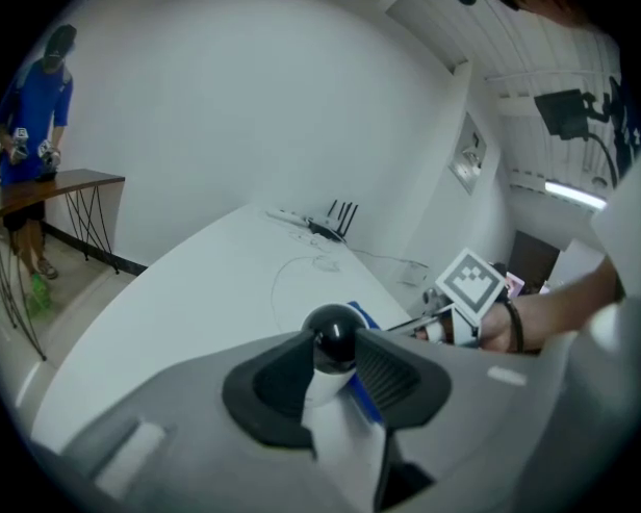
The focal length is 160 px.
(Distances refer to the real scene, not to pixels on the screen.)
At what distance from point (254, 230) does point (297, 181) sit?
525 millimetres

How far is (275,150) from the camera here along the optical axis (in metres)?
0.79

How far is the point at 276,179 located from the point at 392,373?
100.7 cm

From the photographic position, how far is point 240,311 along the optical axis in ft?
0.73

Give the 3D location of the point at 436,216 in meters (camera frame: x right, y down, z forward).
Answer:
(0.884, -0.302, 1.006)

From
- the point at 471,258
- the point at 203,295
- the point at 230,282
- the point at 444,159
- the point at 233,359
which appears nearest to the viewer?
the point at 233,359

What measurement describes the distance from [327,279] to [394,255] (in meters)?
0.90

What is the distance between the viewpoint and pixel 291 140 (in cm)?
78.7

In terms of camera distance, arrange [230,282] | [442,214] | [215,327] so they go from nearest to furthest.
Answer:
[215,327], [230,282], [442,214]

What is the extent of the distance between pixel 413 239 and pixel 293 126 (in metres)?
1.10

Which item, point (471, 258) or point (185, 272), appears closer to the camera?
point (471, 258)

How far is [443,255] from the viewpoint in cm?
122.3

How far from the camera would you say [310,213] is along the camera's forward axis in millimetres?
1017

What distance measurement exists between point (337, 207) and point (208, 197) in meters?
0.83

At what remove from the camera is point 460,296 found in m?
0.13

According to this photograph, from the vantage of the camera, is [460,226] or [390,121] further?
[460,226]

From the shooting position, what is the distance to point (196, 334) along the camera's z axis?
155 mm

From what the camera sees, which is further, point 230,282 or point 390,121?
point 390,121

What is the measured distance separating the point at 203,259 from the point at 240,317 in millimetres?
171

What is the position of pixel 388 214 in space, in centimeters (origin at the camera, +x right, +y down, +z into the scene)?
(53.6, -32.9, 114.8)

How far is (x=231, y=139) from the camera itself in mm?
699

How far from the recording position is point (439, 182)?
883 millimetres

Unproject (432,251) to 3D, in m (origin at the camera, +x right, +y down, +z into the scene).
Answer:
(0.946, -0.042, 1.151)
